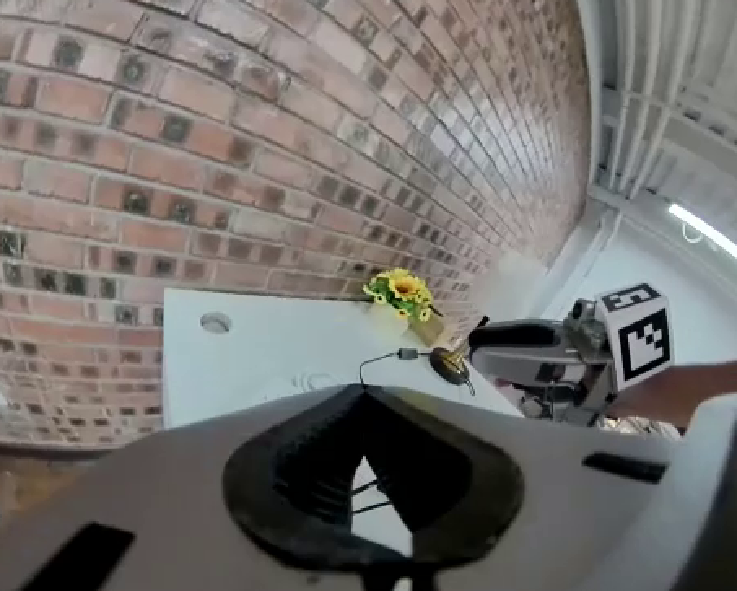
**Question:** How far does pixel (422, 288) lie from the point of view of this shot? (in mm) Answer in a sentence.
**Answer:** In this image, the depth of pixel (422, 288) is roughly 687 mm.

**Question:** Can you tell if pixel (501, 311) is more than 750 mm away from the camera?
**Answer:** No

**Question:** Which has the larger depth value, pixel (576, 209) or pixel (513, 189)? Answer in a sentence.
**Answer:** Given pixel (576, 209) and pixel (513, 189), the farther one from the lens is pixel (576, 209).

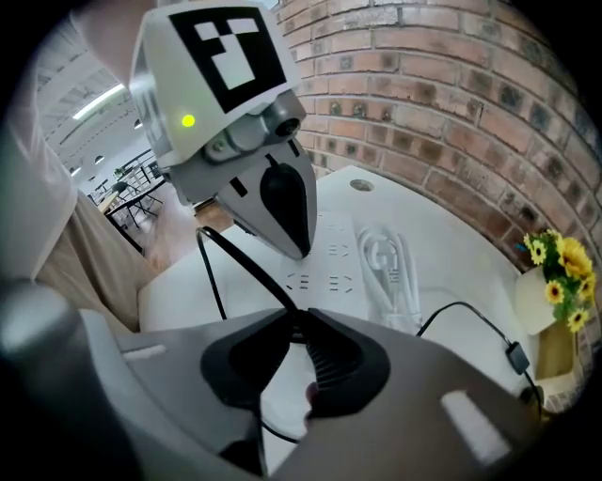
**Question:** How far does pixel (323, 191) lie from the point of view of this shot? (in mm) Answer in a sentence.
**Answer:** In this image, the depth of pixel (323, 191) is roughly 303 mm.

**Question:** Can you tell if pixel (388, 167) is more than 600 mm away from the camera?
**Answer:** No

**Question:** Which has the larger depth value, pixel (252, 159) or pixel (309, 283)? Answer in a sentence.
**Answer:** Given pixel (252, 159) and pixel (309, 283), the farther one from the lens is pixel (309, 283).

